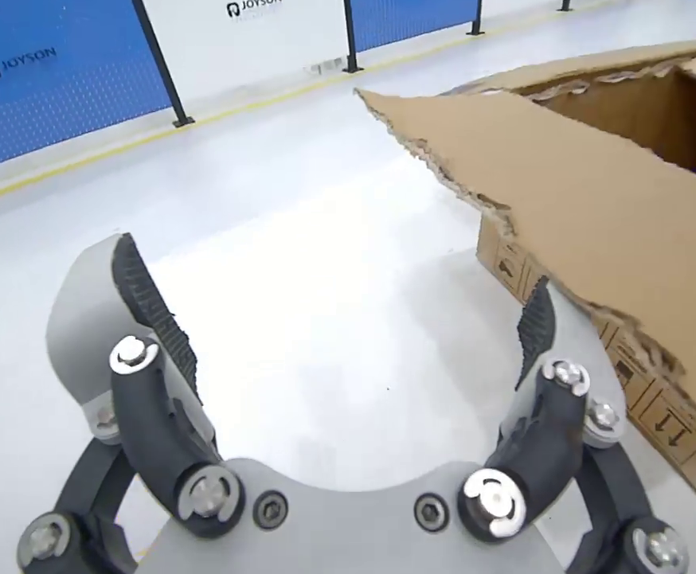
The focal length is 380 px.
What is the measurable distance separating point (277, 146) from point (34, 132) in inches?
58.25

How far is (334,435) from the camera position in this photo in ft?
0.88

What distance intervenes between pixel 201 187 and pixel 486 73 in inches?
85.39

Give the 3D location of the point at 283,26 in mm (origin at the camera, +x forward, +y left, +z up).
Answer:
(2553, 473, 1884)

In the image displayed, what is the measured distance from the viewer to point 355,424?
10.68 inches

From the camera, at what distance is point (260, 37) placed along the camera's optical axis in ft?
8.23

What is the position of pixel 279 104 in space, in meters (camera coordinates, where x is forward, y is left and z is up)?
(2.579, 0.490, 1.290)

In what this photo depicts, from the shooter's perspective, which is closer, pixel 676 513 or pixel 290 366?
pixel 676 513

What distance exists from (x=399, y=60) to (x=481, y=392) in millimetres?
3463

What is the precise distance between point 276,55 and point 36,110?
5.222ft

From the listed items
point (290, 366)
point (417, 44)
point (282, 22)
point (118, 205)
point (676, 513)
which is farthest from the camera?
point (417, 44)

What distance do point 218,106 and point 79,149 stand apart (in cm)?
96.6

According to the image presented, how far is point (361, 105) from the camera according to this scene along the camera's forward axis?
2424 mm

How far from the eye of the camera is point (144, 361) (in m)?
0.08

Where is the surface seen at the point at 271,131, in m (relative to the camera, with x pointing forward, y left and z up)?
(2.266, 0.475, 0.956)

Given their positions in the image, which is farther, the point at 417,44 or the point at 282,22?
the point at 417,44

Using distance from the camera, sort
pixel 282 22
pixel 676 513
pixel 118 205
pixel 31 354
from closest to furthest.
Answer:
1. pixel 676 513
2. pixel 31 354
3. pixel 118 205
4. pixel 282 22

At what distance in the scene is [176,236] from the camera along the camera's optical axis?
1.61 meters

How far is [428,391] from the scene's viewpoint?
0.28 meters

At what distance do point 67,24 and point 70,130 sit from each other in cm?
60.8

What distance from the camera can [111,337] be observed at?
0.08m

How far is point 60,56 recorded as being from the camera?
77.93 inches
